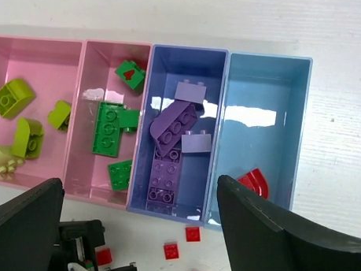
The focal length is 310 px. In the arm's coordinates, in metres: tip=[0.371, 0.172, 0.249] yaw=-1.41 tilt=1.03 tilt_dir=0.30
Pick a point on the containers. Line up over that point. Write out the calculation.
Containers: at (266, 62)
Spot straight below the gripper: (188, 184)
Gap right in the picture ≈ 0.085 m
Gap up in the picture ≈ 0.116 m
Picture right, in the arm's axes = (cos(yaw), sin(yaw)) = (cos(-1.41), sin(-1.41)) = (0.160, -0.987)
Picture up, in the arm's axes = (-sin(yaw), cos(yaw)) = (0.987, 0.160)
Move = gap right · picture right + gap up · picture up = 0.085 · (0.160, -0.987) + 0.116 · (0.987, 0.160) = (0.128, -0.065) m
New position = tip + move = (0.371, 0.172) + (0.128, -0.065) = (0.499, 0.107) m
Distance to move = √(0.128² + (-0.065)²) = 0.144 m
Lined up before moving (within 0.02 m)? 0.144 ≥ 0.02, so no
